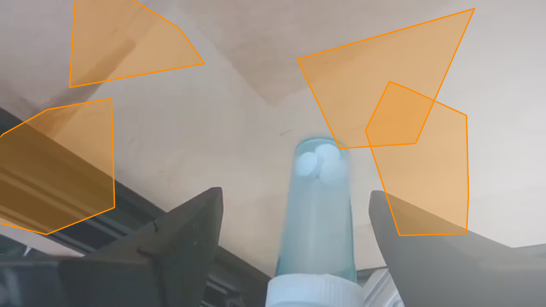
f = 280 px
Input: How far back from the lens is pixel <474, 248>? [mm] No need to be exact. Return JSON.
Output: {"answer_mm": 62}
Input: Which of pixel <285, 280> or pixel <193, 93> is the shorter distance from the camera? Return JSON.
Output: {"answer": "pixel <285, 280>"}
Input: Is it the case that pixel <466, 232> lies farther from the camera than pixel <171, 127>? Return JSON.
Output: {"answer": false}
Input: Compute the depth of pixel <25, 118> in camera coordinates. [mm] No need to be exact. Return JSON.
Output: {"answer_mm": 126}
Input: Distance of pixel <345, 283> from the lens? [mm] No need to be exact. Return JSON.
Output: {"answer_mm": 68}
